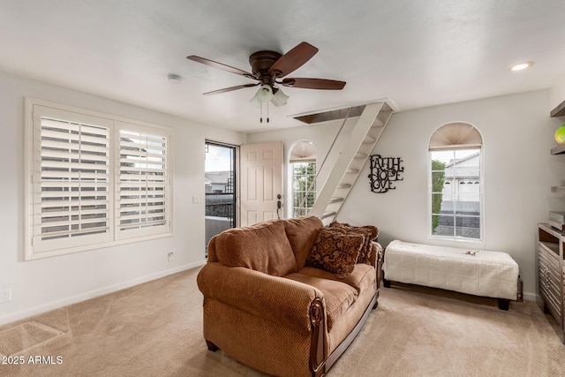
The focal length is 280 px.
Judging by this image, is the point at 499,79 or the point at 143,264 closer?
the point at 499,79

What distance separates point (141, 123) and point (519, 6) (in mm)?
3960

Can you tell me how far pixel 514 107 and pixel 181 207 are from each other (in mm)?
4631

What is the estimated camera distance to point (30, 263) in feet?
9.40

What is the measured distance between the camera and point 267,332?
6.12 feet

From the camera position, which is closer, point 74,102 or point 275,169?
point 74,102

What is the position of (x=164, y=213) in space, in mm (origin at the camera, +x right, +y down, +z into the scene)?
(-1735, 364, 4148)

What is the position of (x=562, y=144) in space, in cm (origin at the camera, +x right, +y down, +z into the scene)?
(294, -46, 296)

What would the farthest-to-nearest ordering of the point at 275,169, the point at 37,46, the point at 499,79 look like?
the point at 275,169
the point at 499,79
the point at 37,46

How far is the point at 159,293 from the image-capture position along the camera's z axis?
346cm

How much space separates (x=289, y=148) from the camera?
513cm

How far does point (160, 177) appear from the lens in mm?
4059

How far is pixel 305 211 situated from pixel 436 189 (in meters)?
2.14

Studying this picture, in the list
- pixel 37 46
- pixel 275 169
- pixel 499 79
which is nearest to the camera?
pixel 37 46

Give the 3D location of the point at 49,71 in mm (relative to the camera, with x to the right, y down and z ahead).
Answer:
(-2221, -1112, 2689)

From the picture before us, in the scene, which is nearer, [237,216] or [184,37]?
[184,37]

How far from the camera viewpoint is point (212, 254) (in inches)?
89.3

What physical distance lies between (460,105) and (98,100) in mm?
4516

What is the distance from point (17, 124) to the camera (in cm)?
278

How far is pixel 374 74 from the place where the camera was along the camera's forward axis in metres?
2.76

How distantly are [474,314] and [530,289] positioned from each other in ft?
3.25

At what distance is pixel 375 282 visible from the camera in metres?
2.96

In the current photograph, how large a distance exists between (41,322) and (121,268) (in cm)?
97
